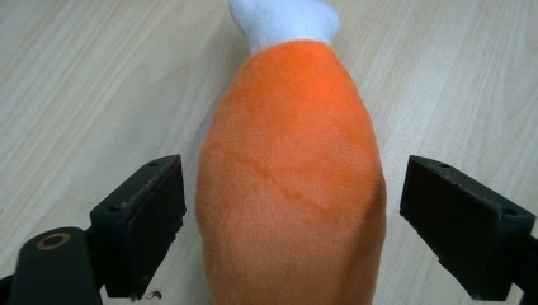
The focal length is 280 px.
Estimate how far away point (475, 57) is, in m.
0.154
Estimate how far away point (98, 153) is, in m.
0.143
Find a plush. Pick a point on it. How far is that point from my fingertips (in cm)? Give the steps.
Where the fingertips would meet: pixel (292, 170), depth ~ 11.4 cm
Plush: pixel (289, 184), depth ~ 9.2 cm
Forward = object depth - fingertip depth = 9.2 - 11.4 = -2.2 cm
Right of the fingertips ~ -0.3 cm
Down from the fingertips ~ 0.3 cm
Total distance = sqrt(forward**2 + right**2 + down**2) = sqrt((-2.2)**2 + (-0.3)**2 + 0.3**2) = 2.2 cm
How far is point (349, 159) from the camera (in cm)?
9.6
